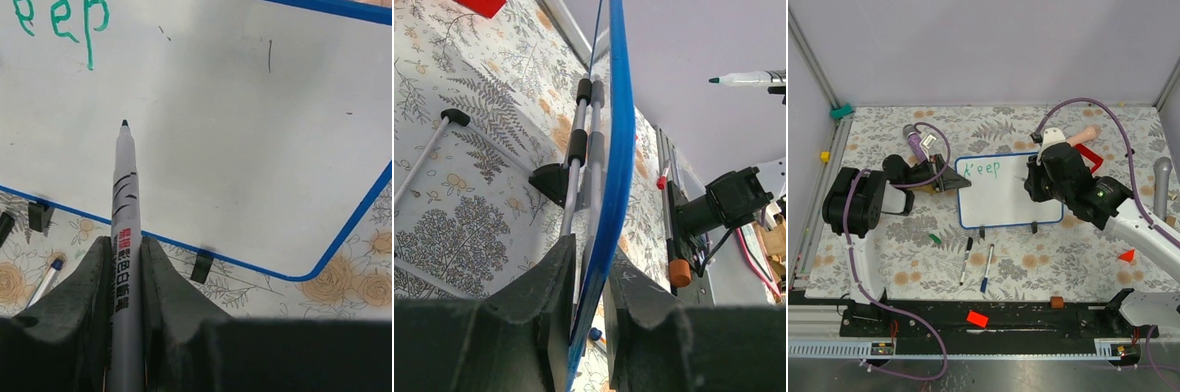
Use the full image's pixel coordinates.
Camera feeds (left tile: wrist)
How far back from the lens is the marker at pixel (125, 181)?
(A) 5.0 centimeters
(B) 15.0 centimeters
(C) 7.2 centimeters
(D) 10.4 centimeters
(B)

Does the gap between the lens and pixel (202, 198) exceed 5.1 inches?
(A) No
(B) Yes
(B)

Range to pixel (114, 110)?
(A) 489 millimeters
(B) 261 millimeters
(B)

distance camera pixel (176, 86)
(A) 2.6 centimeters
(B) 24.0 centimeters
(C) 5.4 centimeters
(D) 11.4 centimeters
(B)

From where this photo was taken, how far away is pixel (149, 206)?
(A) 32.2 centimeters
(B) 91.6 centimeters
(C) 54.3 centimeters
(A)

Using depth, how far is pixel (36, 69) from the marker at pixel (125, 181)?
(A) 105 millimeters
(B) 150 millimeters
(B)

